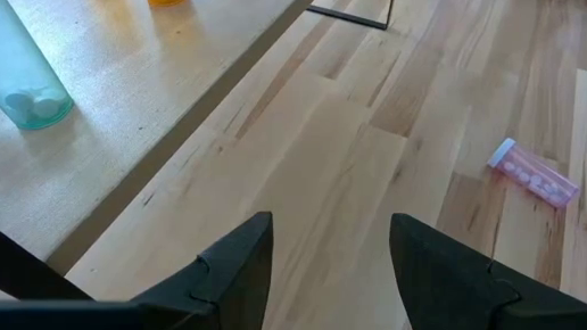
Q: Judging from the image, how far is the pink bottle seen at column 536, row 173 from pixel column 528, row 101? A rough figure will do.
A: 10 centimeters
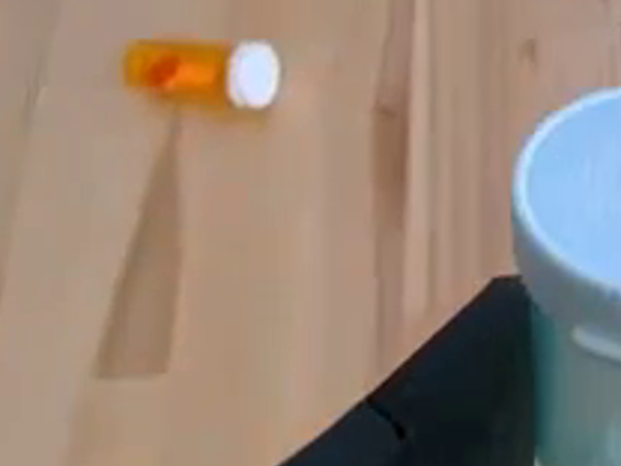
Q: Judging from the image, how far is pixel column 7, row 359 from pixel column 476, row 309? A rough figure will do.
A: 36 centimeters
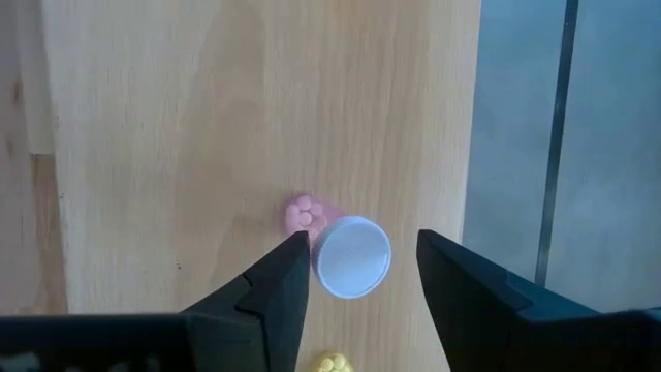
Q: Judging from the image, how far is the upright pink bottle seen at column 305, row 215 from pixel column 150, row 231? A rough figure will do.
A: 7 centimeters
